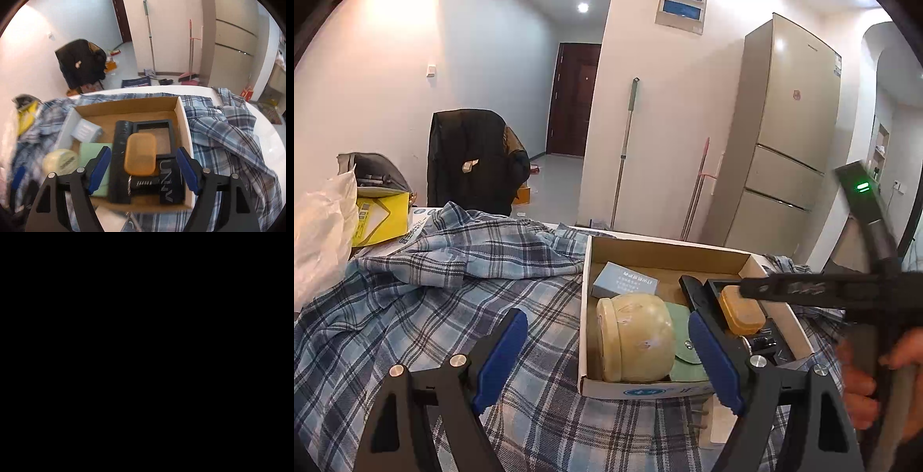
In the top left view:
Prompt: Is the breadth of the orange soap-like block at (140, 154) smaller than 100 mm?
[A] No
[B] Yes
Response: [B] Yes

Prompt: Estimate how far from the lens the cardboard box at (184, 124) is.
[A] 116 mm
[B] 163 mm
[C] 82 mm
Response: [B] 163 mm

